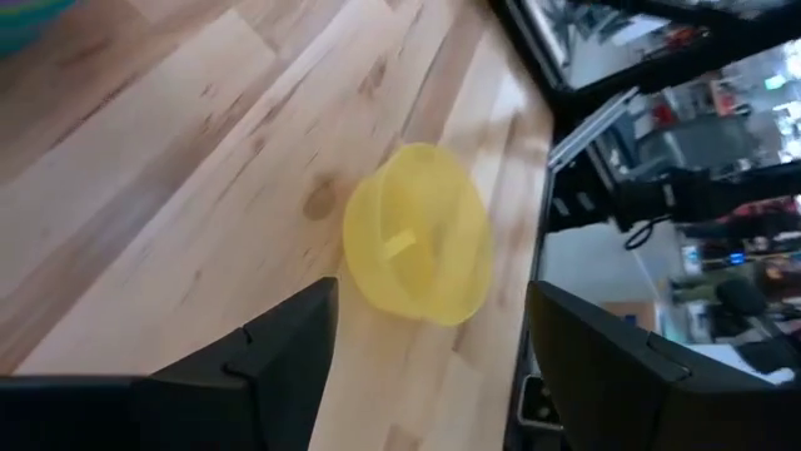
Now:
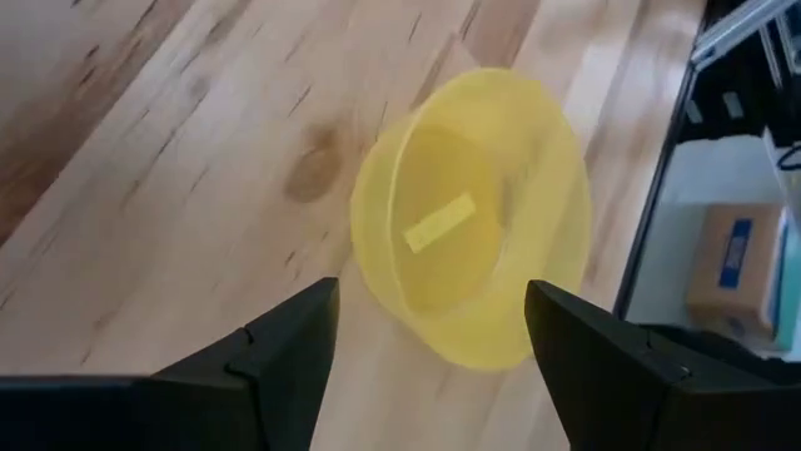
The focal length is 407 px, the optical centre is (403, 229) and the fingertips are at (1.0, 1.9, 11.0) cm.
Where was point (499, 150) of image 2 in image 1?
[430, 203]
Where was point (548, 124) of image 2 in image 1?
[460, 189]
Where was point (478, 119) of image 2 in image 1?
[416, 180]
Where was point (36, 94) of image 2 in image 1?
[179, 136]
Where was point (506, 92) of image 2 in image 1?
[434, 161]
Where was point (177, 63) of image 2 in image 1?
[248, 129]
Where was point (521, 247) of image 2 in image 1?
[449, 273]
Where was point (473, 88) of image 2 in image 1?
[416, 155]
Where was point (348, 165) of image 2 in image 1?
[339, 201]
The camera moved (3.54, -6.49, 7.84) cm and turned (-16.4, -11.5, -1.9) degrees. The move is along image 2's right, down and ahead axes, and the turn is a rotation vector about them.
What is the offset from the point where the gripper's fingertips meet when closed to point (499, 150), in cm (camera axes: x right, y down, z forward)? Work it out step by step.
Same point in image 1: (430, 203)
Lens distortion: small
Corrected for the turn = (430, 203) rotated by (16.4, 11.5, 1.9) degrees = (522, 79)
Parallax in y = 79 − 150 = -71 px
Pixels from centre = 79 − 229 = -150 px
Depth = (focal length × move down − pixels from centre × move ahead) / parallax = (407 × (-6.49) − (-150) × 7.84) / (-71) = (-2641.43 − (-1176)) / (-71) = -1465.43 / (-71) = 20.6 cm
Right of the camera = (x − centre x) × depth / focal length = (499 − 403) × 20.6 / 407 = 4.9 cm
Down from the camera = (y − centre y) × depth / focal length = (150 − 229) × 20.6 / 407 = -4.0 cm
From the fingertips = (right, down, depth) − fingertips = (4.9, -4.0, 20.6) − (1.0, 1.9, 11.0) = (3.9, -5.9, 9.6) cm
Between the fingers? no
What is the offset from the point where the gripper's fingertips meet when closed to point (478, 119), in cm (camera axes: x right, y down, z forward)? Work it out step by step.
Same point in image 1: (416, 180)
Lens distortion: small
Corrected for the turn = (416, 180) rotated by (16.4, 11.5, 1.9) degrees = (508, 52)
Parallax in y = 52 − 119 = -67 px
Pixels from centre = 52 − 229 = -177 px
Depth = (focal length × move down − pixels from centre × move ahead) / parallax = (407 × (-6.49) − (-177) × 7.84) / (-67) = (-2641.43 − (-1387.68)) / (-67) = -1253.75 / (-67) = 18.7 cm
Right of the camera = (x − centre x) × depth / focal length = (478 − 403) × 18.7 / 407 = 3.4 cm
Down from the camera = (y − centre y) × depth / focal length = (119 − 229) × 18.7 / 407 = -5.1 cm
From the fingertips = (right, down, depth) − fingertips = (3.4, -5.1, 18.7) − (1.0, 1.9, 11.0) = (2.4, -7.0, 7.7) cm
Between the fingers? no
